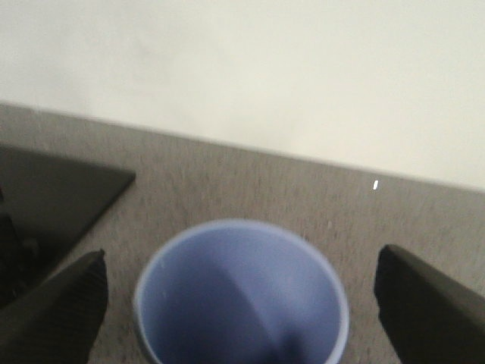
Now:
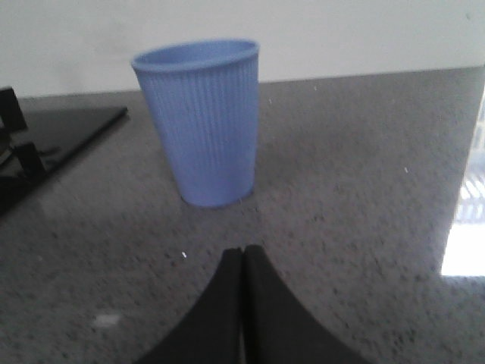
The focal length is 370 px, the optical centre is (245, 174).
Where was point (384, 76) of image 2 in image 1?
[453, 192]
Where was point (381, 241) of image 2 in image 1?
out of view
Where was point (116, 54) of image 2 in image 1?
[138, 88]
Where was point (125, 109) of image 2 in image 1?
[133, 176]
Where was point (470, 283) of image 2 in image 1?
out of view
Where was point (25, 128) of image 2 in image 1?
[2, 197]
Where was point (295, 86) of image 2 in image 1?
[343, 181]
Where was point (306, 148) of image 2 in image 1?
[356, 337]
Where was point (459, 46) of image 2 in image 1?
out of view
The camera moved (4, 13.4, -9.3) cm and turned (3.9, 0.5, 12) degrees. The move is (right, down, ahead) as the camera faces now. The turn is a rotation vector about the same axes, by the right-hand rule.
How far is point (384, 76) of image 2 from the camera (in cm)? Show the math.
Match in image 1: (453, 192)
Lens distortion: small
With the camera's turn undone = (453, 192) rotated by (-3.9, -0.5, -12) degrees = (451, 174)
Disparity in y = 174 - 76 = 98 px
Pixels from centre = 174 - 174 = 0 px
Depth = (focal length * move down - pixels from centre * move ahead) / disparity = (370 * 13.4 - 0 * (-9.3)) / 98 = (4958 - 0) / 98 = 4958 / 98 = 50.6 cm
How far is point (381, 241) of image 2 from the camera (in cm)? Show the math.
Match in image 1: out of view, so can't triangulate
Estimated depth ~ 22.1 cm
